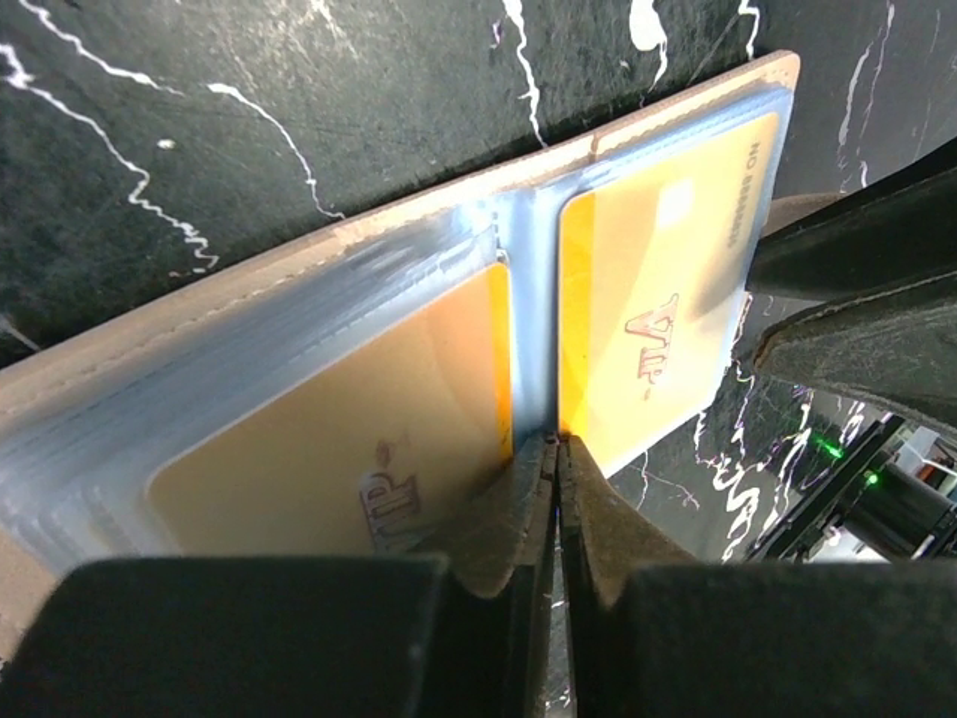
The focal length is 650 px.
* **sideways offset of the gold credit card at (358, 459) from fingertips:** 3 cm left
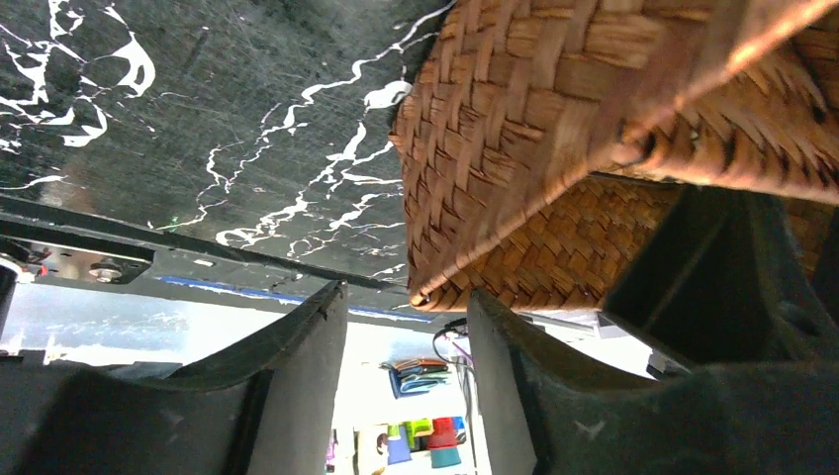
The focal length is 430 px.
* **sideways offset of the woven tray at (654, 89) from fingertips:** 4 cm right
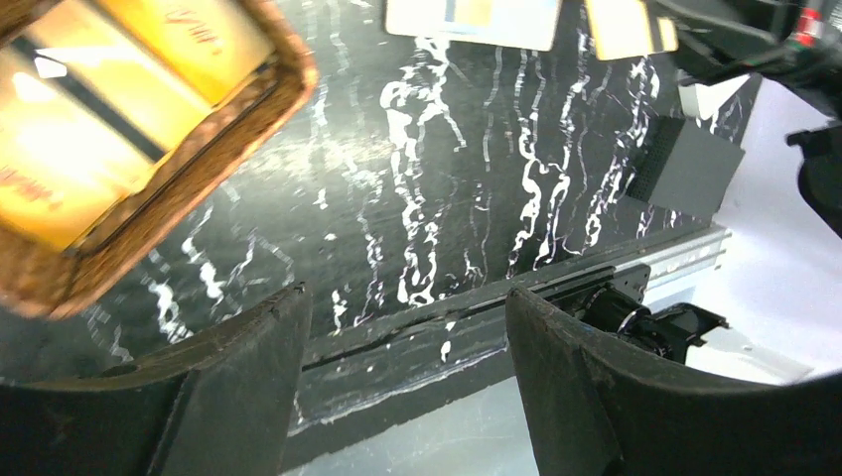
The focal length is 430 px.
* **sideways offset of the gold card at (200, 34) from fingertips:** 12 cm left
